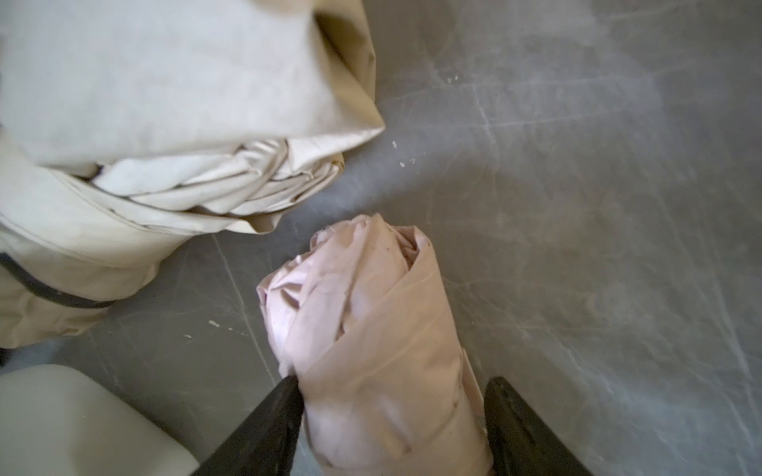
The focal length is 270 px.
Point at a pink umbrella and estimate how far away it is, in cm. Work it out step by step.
Pixel: (372, 330)
Opposite edges: (298, 386), (457, 334)
Apparent size = √((457 - 298)² + (386 - 334)²) = 167 px
True size ≈ 5.2 cm
Depth = focal length × true size / apparent size = 270 × 5.2 / 167 = 8.4 cm
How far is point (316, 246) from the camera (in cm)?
9.4
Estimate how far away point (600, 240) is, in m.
0.12
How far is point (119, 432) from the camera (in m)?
0.14
